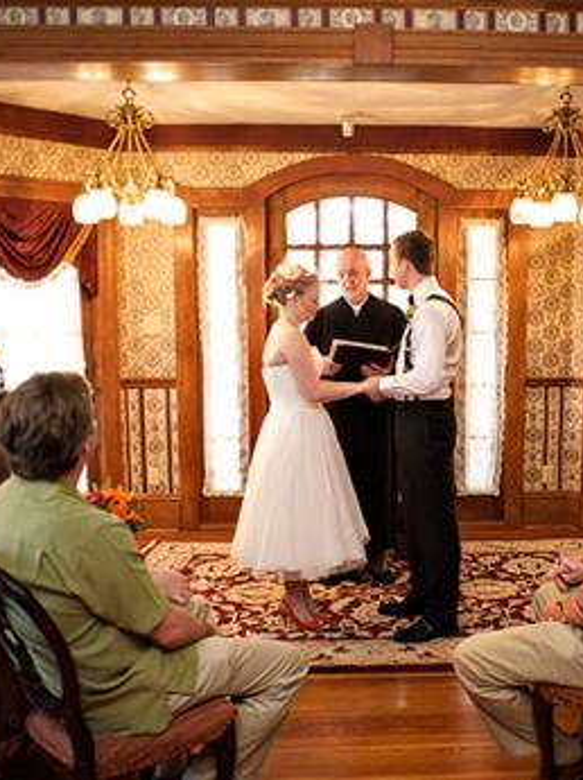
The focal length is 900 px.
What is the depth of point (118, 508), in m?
3.139
